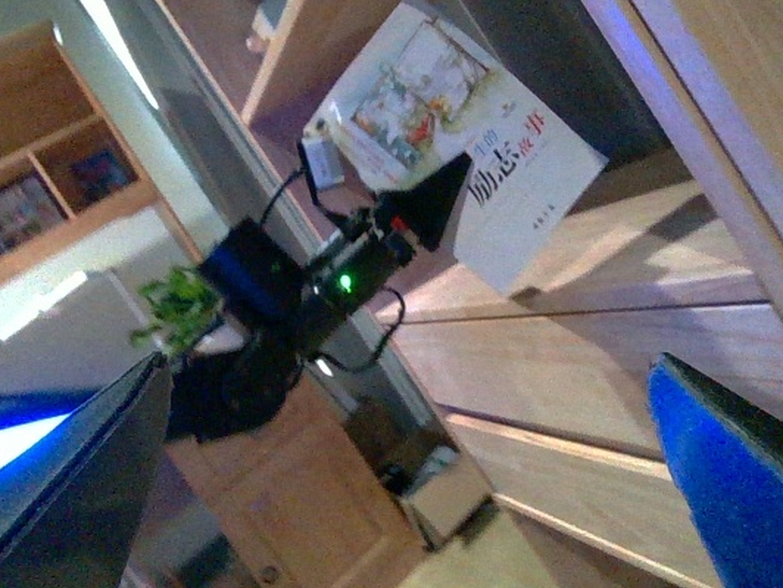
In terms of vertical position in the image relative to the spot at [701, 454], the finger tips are further up.
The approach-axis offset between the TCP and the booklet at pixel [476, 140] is 36.3cm.
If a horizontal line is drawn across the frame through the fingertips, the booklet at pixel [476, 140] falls above it.
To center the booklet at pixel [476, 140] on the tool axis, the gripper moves 8.3cm right and 9.2cm down.
